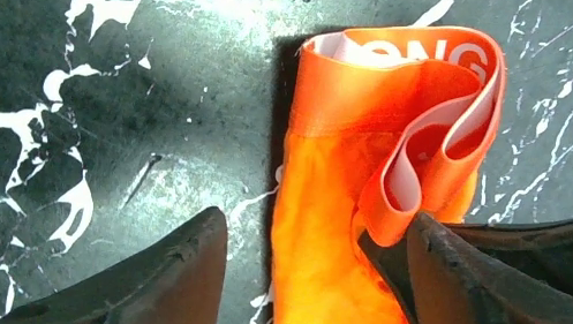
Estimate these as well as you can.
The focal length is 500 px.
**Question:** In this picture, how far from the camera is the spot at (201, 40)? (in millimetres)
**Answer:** Around 174 millimetres.

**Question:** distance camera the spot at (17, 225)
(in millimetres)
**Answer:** Approximately 174 millimetres.

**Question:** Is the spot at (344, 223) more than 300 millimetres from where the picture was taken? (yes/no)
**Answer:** no

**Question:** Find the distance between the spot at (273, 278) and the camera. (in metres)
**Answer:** 0.213 metres from the camera.

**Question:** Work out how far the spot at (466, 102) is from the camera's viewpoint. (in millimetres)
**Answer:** Somewhere near 172 millimetres.

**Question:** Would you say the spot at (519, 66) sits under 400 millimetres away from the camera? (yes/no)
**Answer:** yes

